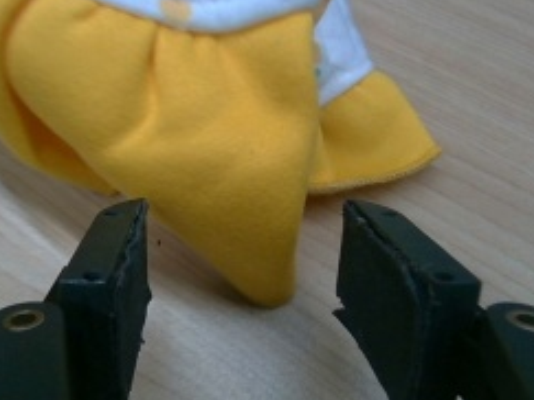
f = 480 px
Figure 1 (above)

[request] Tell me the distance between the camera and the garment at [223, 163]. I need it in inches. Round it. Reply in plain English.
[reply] Roughly 4in from the viewpoint.
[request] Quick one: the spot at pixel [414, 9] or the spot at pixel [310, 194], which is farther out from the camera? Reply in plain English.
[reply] the spot at pixel [414, 9]
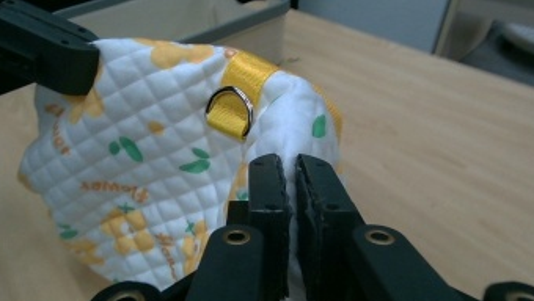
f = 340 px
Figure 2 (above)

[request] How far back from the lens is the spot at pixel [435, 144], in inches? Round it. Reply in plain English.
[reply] Its depth is about 14in.
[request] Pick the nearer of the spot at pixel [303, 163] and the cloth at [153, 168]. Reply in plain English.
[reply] The spot at pixel [303, 163] is nearer the lens.
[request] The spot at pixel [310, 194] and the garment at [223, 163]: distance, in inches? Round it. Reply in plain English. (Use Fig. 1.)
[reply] About 2in apart.
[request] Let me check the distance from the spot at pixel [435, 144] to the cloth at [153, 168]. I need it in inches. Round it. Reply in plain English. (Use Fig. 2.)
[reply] Around 11in.
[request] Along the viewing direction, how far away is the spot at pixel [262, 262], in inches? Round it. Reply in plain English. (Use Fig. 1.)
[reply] About 4in.
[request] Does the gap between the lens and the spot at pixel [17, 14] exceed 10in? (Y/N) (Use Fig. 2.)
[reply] N
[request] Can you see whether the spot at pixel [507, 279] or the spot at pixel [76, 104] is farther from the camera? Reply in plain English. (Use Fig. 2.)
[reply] The more distant is the spot at pixel [507, 279].
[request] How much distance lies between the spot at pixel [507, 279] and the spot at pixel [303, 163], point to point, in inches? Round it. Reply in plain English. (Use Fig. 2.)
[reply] I'd say 9in.
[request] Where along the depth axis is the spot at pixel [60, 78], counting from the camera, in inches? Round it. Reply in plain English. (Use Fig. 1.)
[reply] It's roughly 5in from the lens.
